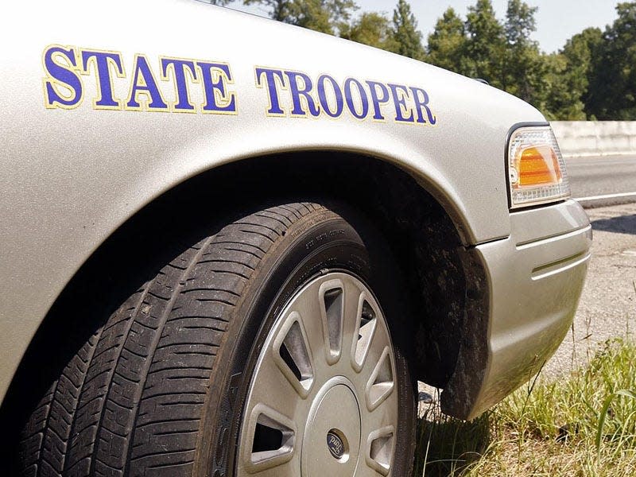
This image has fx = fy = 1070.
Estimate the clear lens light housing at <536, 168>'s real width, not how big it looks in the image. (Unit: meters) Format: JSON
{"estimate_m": 0.137}

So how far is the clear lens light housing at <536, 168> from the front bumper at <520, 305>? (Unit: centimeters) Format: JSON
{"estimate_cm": 33.5}

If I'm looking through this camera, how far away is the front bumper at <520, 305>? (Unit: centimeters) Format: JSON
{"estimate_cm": 251.3}

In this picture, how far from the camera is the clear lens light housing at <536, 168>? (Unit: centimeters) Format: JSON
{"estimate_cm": 257.3}

